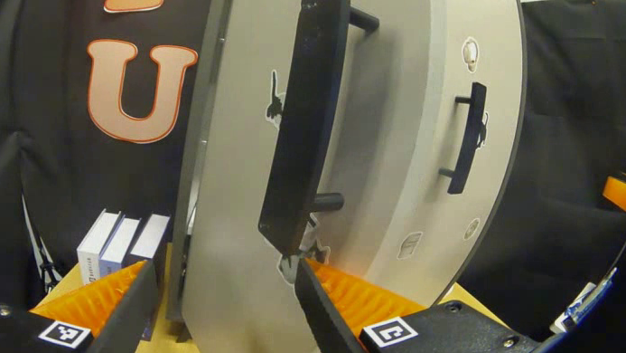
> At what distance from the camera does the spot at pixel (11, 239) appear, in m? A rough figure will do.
0.53 metres.
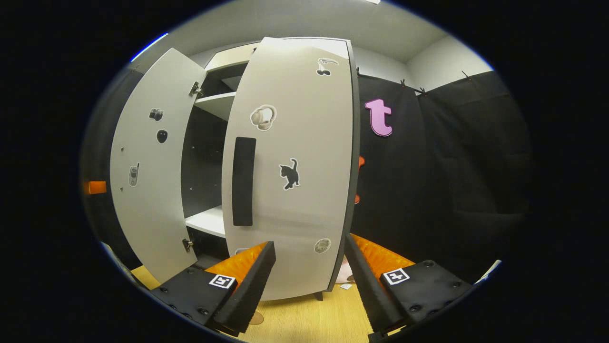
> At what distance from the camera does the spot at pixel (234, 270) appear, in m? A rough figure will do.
0.08 metres.
